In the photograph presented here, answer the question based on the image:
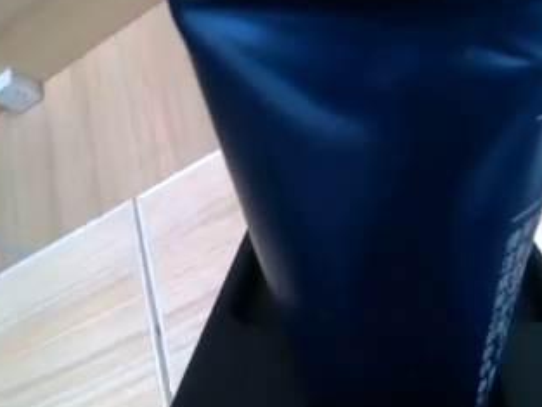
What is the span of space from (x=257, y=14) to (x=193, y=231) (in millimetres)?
353

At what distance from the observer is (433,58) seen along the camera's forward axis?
4.3cm

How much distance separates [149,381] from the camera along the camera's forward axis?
1.250ft

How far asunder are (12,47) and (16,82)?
0.087 m

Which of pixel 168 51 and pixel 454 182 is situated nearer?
pixel 454 182

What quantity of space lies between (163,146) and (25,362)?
73.3 cm

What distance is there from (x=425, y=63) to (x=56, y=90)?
149.1 centimetres

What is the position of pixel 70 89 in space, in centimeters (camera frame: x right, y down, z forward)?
(-47.2, -27.4, 138.5)

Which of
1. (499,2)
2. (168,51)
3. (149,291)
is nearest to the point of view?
(499,2)

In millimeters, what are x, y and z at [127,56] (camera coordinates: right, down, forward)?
(-318, -333, 1291)

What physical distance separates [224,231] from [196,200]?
0.118 feet

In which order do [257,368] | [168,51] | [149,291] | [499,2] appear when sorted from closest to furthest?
[499,2] < [257,368] < [149,291] < [168,51]

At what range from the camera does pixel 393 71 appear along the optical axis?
4.4cm

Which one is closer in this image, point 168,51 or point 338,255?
point 338,255

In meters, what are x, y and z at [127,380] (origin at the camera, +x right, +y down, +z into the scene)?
(-0.093, 0.116, 0.392)

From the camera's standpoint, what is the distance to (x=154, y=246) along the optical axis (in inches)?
16.09

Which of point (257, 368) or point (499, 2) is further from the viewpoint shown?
point (257, 368)

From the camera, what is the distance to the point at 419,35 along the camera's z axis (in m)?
0.043

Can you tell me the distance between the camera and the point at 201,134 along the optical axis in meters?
1.093

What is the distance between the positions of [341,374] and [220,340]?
2.1 cm

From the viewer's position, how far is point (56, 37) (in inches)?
47.10

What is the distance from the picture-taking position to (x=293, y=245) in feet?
0.186

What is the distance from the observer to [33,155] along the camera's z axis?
1.373m
